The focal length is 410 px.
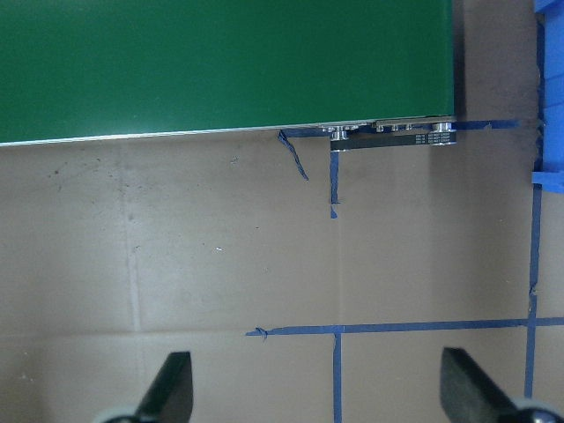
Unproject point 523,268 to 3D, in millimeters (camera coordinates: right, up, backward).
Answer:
(289, -69, -493)

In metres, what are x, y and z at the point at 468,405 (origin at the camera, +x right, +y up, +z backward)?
(0.056, -0.059, -0.123)

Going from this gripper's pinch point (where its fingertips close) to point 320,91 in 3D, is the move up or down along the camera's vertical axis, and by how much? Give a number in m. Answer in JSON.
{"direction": "up", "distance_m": 0.176}

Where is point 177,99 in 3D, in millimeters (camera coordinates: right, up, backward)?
(-105, 111, -404)

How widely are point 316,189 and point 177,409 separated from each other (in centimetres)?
37.5

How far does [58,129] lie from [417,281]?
430mm

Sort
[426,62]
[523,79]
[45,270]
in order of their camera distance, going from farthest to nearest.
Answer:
[45,270], [523,79], [426,62]

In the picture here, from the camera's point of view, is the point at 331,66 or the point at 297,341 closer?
the point at 331,66

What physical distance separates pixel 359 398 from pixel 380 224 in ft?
0.731

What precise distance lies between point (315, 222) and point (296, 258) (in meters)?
0.050

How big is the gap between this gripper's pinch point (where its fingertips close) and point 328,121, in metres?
0.286

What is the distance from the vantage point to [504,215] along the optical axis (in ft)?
1.593

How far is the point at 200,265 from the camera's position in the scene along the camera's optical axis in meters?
0.497

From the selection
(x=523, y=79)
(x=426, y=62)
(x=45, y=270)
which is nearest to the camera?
(x=426, y=62)

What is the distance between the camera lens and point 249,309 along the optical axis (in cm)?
50.3

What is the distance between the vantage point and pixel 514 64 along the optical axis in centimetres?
46.4

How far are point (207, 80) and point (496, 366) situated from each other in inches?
18.86

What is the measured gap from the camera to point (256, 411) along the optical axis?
1.702 feet

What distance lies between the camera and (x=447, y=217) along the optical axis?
1.596ft

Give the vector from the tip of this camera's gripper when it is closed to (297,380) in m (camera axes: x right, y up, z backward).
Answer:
(0.005, -0.154, -0.353)

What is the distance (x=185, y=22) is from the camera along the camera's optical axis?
0.397 m

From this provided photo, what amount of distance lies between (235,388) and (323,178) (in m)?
0.284

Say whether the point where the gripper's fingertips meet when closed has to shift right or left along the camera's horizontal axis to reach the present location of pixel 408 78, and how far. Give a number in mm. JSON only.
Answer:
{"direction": "right", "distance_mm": 110}

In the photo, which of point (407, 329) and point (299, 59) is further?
point (407, 329)

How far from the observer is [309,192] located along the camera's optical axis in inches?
19.09

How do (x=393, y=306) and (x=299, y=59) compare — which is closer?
(x=299, y=59)

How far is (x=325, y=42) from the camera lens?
1.305 feet
